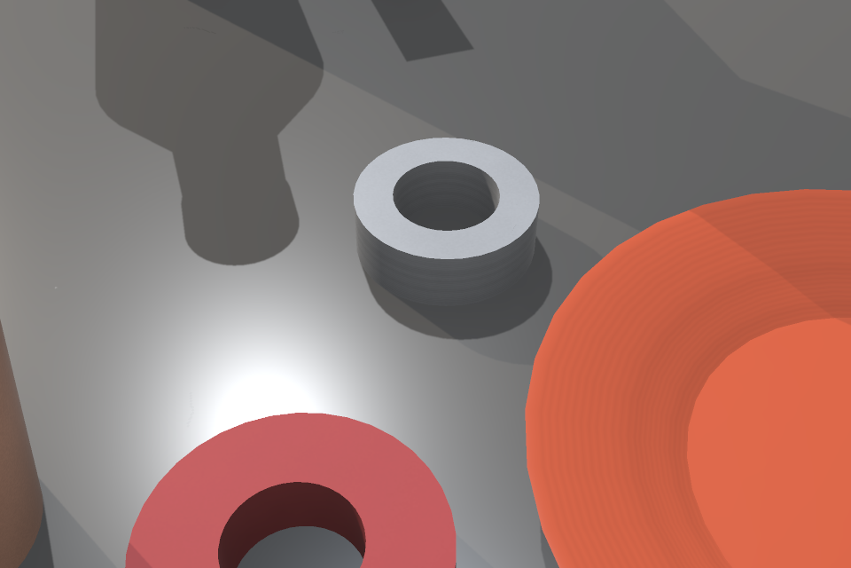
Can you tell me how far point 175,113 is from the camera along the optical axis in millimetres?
362

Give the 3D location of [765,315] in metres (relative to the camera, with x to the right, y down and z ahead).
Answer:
(0.096, 0.009, 0.285)

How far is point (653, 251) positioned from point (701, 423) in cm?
5.4

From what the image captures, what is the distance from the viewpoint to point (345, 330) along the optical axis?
28.8cm

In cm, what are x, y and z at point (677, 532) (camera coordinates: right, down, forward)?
(5.9, 5.8, 23.4)

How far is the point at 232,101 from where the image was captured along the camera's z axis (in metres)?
0.366

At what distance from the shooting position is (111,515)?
24.6cm

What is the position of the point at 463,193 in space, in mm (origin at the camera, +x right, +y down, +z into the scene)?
(12, -29, 320)

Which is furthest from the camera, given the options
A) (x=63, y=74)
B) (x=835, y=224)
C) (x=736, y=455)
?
(x=63, y=74)

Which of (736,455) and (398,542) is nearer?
(398,542)

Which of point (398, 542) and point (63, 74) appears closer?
point (398, 542)

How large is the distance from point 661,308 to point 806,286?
46mm

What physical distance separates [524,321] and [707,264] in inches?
2.17

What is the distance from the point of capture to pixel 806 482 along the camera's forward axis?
24.8cm

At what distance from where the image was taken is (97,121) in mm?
358

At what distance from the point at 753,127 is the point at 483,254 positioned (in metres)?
0.132

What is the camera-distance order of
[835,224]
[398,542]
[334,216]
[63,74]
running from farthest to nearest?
[63,74]
[334,216]
[835,224]
[398,542]

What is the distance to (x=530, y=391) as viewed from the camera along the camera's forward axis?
25.2 centimetres

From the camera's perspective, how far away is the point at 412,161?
1.023 feet

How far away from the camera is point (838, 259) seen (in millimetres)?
293

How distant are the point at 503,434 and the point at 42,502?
0.116 meters

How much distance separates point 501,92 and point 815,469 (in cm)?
18.1

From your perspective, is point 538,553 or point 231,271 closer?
point 538,553
